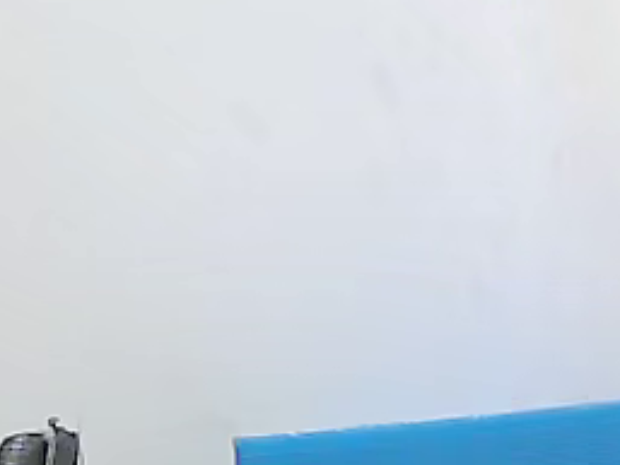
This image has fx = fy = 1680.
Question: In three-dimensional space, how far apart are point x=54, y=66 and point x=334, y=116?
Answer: 42mm

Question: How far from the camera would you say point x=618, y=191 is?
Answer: 235mm

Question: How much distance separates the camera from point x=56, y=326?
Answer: 231mm

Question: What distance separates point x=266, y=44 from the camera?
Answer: 241mm

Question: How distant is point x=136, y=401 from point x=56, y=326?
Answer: 16mm

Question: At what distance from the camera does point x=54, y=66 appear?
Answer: 241mm

